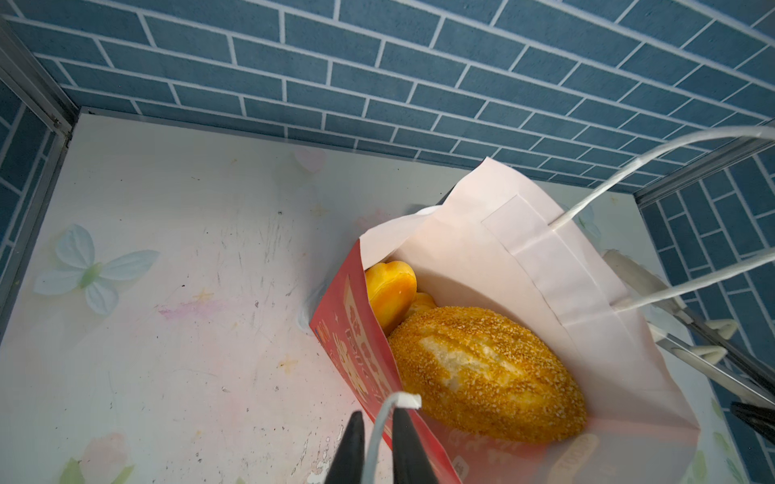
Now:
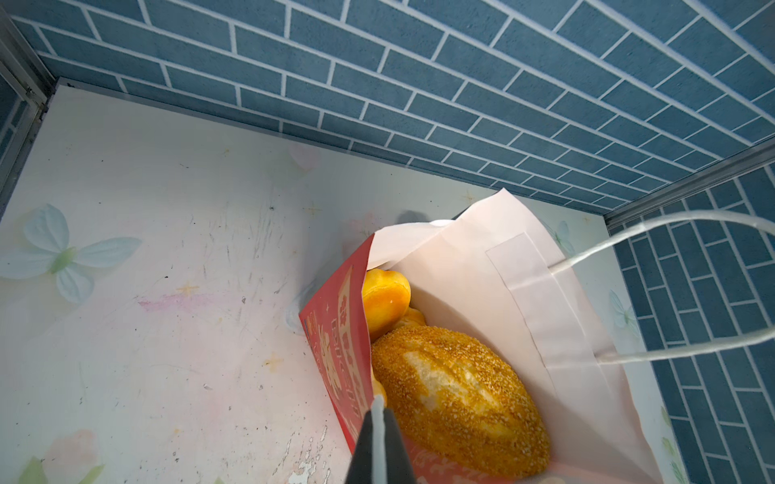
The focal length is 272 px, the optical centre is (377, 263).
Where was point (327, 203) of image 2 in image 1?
[334, 204]
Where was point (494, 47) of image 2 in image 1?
[495, 26]
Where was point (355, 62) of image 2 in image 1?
[352, 59]
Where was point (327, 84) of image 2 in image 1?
[327, 84]
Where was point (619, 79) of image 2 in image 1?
[639, 43]
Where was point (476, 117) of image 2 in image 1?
[482, 102]
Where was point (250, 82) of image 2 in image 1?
[253, 91]
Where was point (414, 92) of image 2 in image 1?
[415, 83]
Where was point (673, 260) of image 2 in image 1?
[718, 237]
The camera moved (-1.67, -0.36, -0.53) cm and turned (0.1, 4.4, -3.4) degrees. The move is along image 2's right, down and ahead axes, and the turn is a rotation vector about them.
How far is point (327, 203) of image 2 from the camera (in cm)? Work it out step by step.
Match in image 1: (334, 204)
Lens distortion: small
With the camera's turn undone = (334, 204) rotated by (-0.1, -4.4, 3.4) degrees = (316, 201)
Parallax in x = 316 − 327 = -11 px
Pixels from centre = 316 − 377 = -61 px
Depth = (focal length × move right − pixels from centre × move ahead) / parallax = (272 × (-1.67) − (-61) × (-0.53)) / (-11) = (-454.24 − 32.33) / (-11) = -486.57 / (-11) = 44.2 cm
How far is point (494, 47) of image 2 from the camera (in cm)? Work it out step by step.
Match in image 1: (495, 26)
Lens distortion: small, but non-square pixels can throw off triangulation
Depth ≈ 34.6 cm
